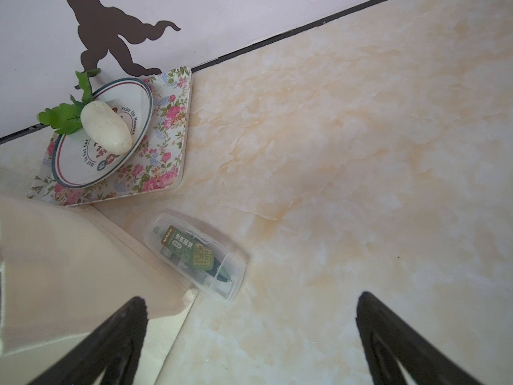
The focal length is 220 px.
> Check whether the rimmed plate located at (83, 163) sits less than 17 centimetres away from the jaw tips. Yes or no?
no
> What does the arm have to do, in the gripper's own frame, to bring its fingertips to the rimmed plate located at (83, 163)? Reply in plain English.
Shift 28.4 centimetres to the left, 4.3 centimetres down and 27.2 centimetres forward.
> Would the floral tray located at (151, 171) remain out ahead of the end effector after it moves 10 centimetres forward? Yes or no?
yes
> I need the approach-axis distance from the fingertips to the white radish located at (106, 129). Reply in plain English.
24.6 centimetres ahead.
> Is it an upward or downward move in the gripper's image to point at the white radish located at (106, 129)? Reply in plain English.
Up, in its own frame.
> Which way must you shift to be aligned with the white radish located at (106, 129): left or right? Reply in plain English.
Easy: left.
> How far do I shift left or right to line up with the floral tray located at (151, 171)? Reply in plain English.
14.9 centimetres to the left or so.
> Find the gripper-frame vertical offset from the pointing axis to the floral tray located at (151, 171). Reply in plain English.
The up/down offset of the floral tray located at (151, 171) from the tool axis, in the gripper's own frame, is 3.7 centimetres down.
